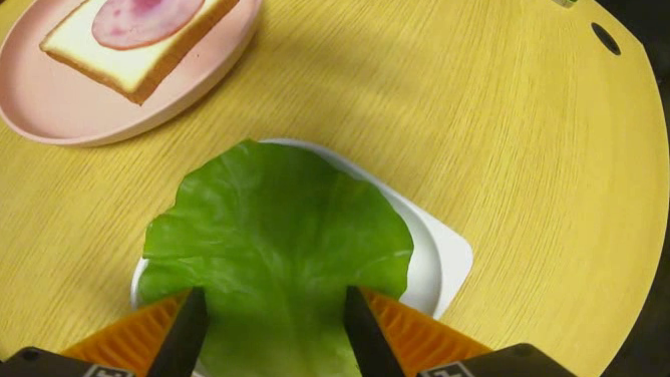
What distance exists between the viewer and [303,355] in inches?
5.27

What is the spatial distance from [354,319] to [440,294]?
0.183 feet

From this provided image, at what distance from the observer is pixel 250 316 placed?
0.137 metres

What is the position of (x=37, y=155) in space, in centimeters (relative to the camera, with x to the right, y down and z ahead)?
(-21.0, -2.3, 16.3)

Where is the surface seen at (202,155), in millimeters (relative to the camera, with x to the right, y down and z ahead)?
(-76, -21, 178)

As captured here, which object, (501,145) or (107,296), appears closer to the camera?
(107,296)

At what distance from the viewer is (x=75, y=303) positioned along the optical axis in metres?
0.147

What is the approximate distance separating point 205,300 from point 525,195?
0.645ft

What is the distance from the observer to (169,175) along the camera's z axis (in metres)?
0.173

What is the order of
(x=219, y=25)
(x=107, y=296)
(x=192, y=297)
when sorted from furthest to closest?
1. (x=219, y=25)
2. (x=107, y=296)
3. (x=192, y=297)

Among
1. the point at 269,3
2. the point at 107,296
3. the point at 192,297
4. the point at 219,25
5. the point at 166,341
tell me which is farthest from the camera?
the point at 269,3

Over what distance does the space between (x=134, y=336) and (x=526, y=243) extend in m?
0.212

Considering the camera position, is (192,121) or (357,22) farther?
(357,22)

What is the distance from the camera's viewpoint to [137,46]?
0.153 metres

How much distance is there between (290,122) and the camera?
0.188m

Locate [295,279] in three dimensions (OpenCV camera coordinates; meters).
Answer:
(-0.017, 0.047, 0.144)

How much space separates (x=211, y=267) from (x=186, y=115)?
0.109 metres

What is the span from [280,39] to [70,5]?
19.1 centimetres

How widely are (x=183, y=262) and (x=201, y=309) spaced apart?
0.027 meters

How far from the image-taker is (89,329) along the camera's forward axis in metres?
0.144

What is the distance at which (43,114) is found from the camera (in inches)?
5.95

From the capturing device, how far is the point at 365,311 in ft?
0.417

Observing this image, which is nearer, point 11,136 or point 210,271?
point 210,271
